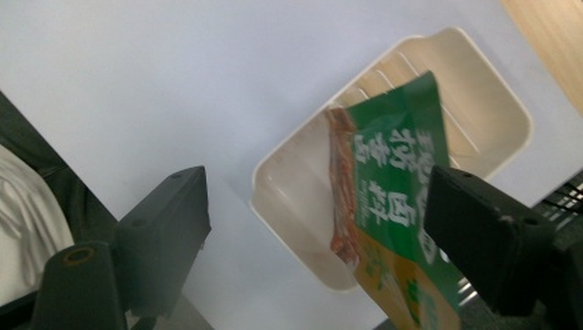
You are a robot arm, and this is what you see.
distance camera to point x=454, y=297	131 millimetres
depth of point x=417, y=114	150 millimetres
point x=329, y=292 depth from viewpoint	365 millimetres
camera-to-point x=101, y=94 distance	336 millimetres
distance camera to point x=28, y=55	331 millimetres
